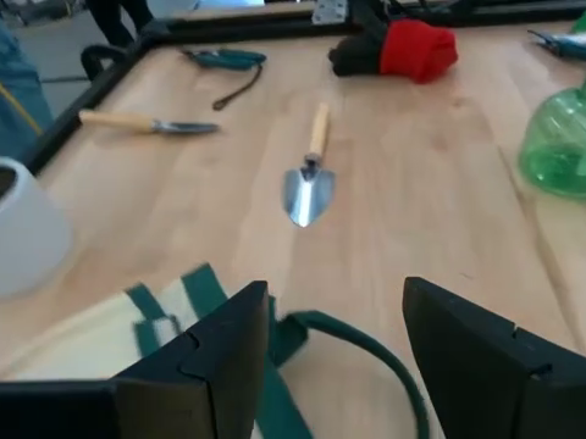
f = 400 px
depth of the point at (x=571, y=318)
Reply in plain English.
The depth of the point at (x=571, y=318) is 250mm.

depth of the point at (x=289, y=418)
Reply in plain English.
The depth of the point at (x=289, y=418) is 195mm.

depth of the point at (x=448, y=357)
Reply in plain English.
The depth of the point at (x=448, y=357) is 80mm.

depth of the point at (x=33, y=28)
Reply in plain English.
The depth of the point at (x=33, y=28) is 3933mm.

